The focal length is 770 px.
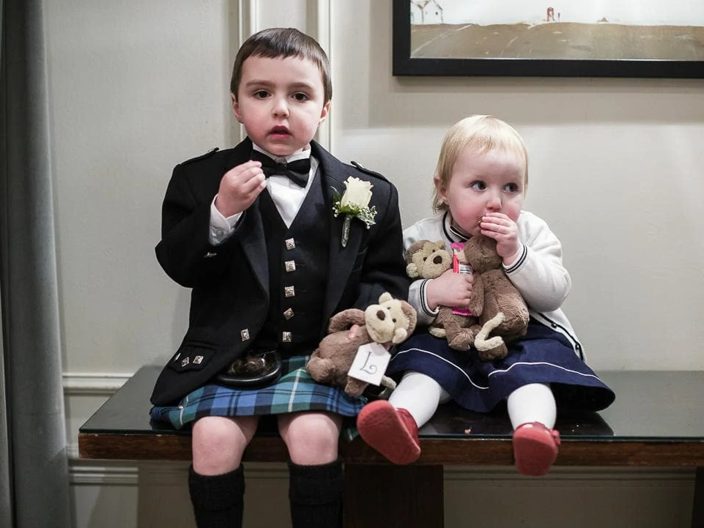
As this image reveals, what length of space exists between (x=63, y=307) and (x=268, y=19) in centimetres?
86

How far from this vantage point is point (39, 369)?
1746mm

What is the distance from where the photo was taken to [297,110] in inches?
58.5

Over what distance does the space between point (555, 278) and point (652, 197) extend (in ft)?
1.73

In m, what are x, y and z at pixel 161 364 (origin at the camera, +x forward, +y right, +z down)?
(1.91, -0.47, 0.25)

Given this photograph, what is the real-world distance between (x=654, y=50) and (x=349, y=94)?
73 centimetres

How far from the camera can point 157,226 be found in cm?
187

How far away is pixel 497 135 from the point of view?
5.02 feet

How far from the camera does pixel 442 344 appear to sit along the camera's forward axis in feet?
5.07

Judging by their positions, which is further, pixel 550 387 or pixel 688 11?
pixel 688 11

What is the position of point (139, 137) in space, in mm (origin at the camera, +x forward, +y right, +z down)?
(1847, -510, -304)

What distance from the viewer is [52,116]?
1.84m

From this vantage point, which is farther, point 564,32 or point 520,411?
point 564,32

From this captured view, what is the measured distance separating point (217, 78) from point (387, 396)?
0.87 metres

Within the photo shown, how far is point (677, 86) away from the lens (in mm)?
1850

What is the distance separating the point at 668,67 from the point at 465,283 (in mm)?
772

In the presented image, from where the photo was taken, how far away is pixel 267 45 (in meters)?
1.48

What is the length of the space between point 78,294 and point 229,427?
0.75 m

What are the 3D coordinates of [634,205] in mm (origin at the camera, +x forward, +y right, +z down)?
(1884, 692, -144)

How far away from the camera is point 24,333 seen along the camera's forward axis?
1728 mm
